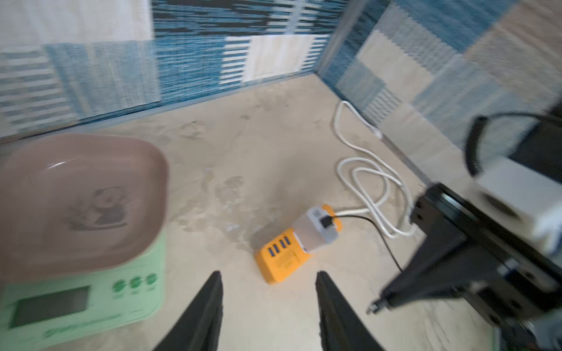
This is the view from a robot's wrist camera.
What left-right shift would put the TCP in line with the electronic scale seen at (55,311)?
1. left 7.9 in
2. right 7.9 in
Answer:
1. left 7.9 in
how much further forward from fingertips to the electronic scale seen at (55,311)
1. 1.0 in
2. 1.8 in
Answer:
2. 1.8 in
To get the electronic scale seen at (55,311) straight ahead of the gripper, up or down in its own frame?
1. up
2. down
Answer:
2. down
